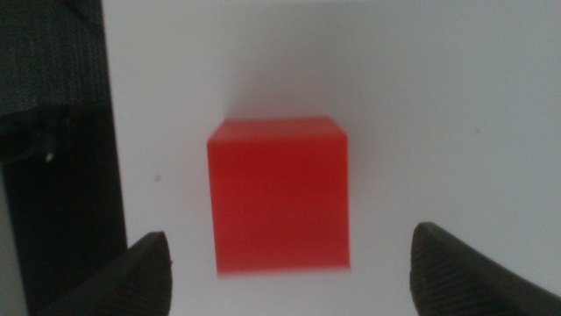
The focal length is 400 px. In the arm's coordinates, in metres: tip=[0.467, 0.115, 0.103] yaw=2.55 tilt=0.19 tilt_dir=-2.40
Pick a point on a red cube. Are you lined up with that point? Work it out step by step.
Red cube: pixel (279, 195)
Going straight down, the gripper lands at: (288, 232)
Gap right in the picture ≈ -0.003 m
Gap up in the picture ≈ 0.014 m
Picture right, in the arm's axes = (cos(yaw), sin(yaw)) = (cos(2.55), sin(2.55)) = (-0.830, 0.558)
Picture up, in the arm's axes = (-sin(yaw), cos(yaw)) = (-0.558, -0.830)
Move = gap right × picture right + gap up × picture up = -0.003 × (-0.830, 0.558) + 0.014 × (-0.558, -0.830) = (-0.005, -0.013) m
Goal = tip + move = (0.467, 0.115) + (-0.005, -0.013) = (0.462, 0.102) m
Length of the move = √((-0.005)² + (-0.013)²) = 0.014 m
Lined up (within 0.02 m)? 0.014 < 0.02, so yes
